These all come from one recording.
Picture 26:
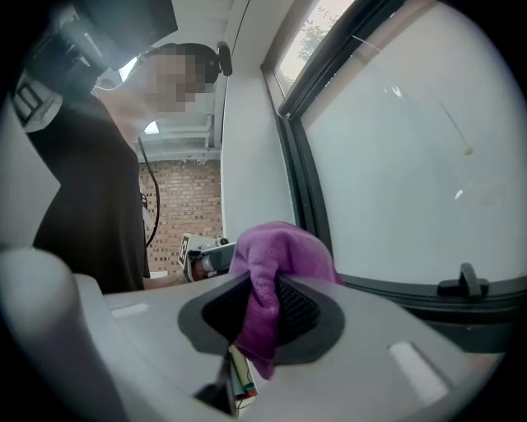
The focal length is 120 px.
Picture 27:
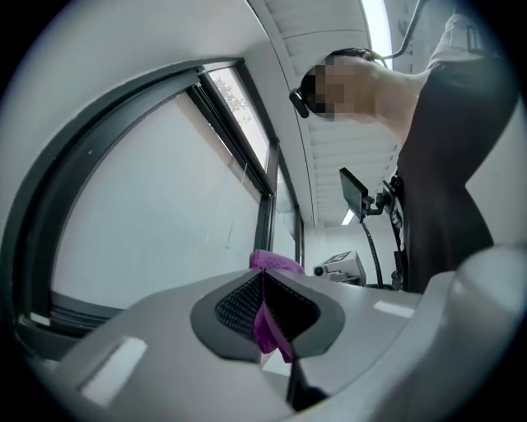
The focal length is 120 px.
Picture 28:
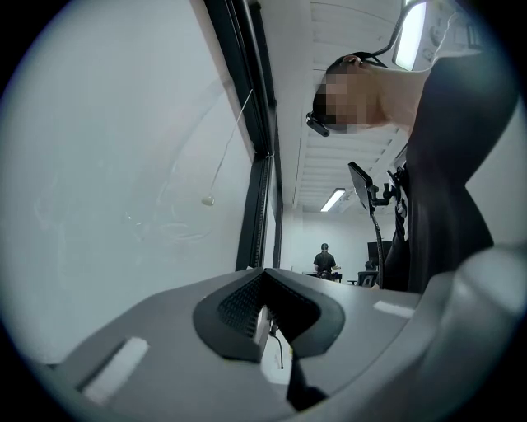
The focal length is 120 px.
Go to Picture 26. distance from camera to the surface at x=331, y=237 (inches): 17
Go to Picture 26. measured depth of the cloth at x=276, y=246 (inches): 4
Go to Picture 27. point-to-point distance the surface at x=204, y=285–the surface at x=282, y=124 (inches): 67
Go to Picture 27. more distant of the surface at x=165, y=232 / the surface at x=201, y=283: surface at x=165, y=232
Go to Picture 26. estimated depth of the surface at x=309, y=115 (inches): 20
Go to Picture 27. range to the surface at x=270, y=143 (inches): 57
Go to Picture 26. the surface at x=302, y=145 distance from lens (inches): 20
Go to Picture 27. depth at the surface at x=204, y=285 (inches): 3
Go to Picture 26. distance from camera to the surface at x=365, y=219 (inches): 13
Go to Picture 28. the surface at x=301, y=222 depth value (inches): 145
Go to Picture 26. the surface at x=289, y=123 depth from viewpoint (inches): 21
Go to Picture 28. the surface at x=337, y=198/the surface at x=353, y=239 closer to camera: surface at x=337, y=198
